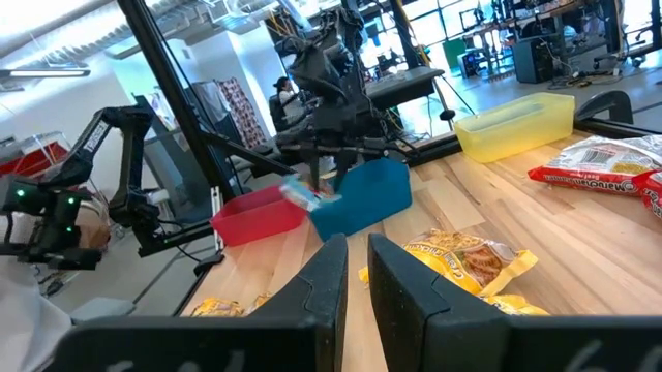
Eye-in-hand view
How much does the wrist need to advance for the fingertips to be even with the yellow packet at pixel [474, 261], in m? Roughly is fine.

Still 0.18 m.

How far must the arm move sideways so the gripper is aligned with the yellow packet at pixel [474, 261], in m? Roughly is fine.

It's 0.13 m to the right.

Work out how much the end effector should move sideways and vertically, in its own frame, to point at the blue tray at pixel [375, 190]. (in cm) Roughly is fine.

Shift 7 cm to the right and 14 cm down.

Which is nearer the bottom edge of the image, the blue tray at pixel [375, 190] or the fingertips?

The fingertips are nearer the bottom of the image than the blue tray at pixel [375, 190].

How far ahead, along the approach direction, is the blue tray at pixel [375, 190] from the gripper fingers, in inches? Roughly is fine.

16 in.

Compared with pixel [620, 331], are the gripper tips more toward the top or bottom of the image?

The gripper tips are nearer the top of the image than pixel [620, 331].

